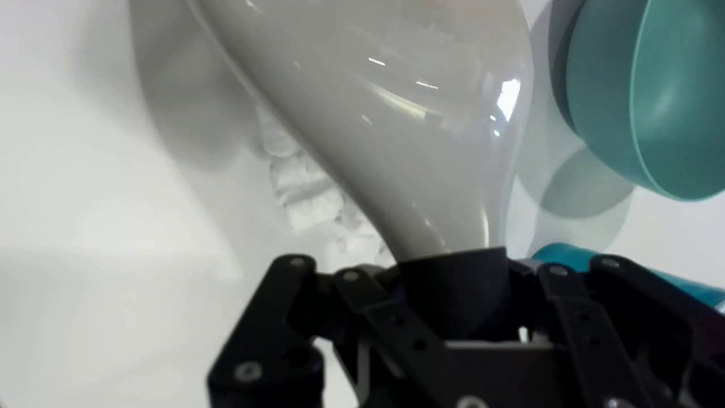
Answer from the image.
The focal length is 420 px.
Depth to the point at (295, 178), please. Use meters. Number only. 0.213
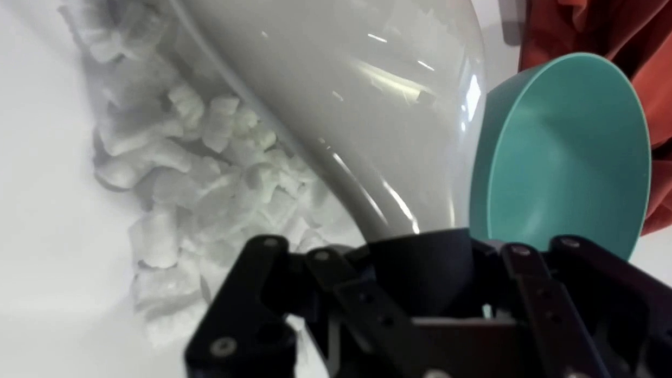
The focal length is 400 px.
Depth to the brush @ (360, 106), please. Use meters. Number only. 0.122
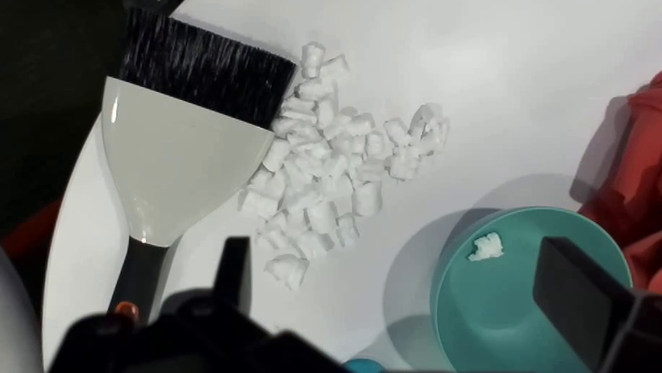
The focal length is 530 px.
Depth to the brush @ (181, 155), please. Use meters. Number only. 0.454
